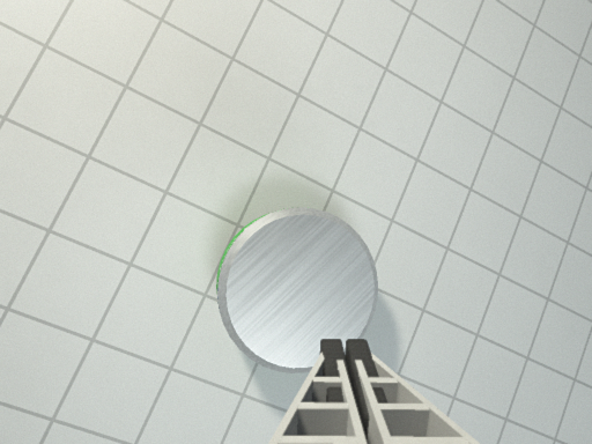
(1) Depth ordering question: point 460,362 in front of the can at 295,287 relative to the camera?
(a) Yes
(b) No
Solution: b
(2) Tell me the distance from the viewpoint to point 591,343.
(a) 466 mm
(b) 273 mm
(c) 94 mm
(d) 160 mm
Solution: b
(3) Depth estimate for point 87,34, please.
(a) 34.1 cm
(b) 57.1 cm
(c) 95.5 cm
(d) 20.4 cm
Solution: d
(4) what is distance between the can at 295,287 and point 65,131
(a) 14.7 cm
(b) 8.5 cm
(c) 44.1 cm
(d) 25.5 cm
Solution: a
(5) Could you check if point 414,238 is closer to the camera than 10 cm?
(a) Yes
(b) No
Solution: b
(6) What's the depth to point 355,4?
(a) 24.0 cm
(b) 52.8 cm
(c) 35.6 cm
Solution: a
